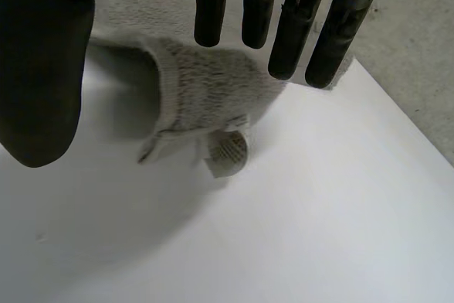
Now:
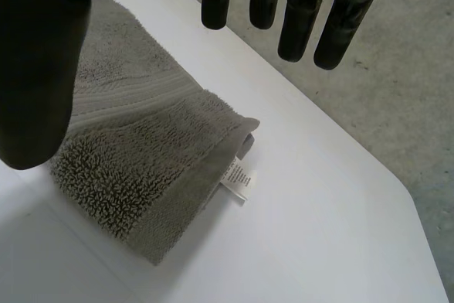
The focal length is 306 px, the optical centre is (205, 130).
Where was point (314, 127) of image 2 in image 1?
[411, 149]
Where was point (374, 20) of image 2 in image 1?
out of view
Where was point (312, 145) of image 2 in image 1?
[408, 168]
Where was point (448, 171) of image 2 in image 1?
out of view
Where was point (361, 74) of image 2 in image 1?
out of view
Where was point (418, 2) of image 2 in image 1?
out of view
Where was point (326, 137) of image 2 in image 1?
[423, 162]
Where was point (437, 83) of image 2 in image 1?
out of view
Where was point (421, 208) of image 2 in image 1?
out of view
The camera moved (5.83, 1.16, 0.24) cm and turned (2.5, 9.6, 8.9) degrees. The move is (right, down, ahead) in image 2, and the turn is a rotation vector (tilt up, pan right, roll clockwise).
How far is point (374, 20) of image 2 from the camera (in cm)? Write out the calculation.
In image 1: out of view, so can't triangulate
Depth ≈ 52.5 cm
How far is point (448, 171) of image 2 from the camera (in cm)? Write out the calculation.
In image 1: out of view, so can't triangulate
Depth ≈ 55.1 cm
